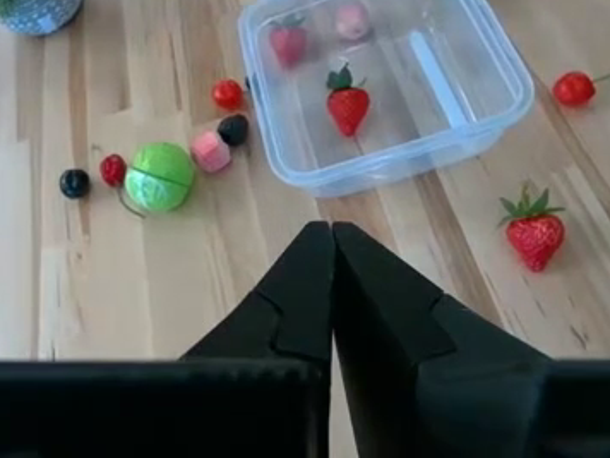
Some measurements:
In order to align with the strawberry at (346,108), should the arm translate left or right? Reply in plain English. From what I can see, right.
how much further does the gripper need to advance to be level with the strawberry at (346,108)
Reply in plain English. Something like 304 mm.
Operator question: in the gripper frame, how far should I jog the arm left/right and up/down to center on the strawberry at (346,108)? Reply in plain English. Shift 32 mm right and 54 mm down.
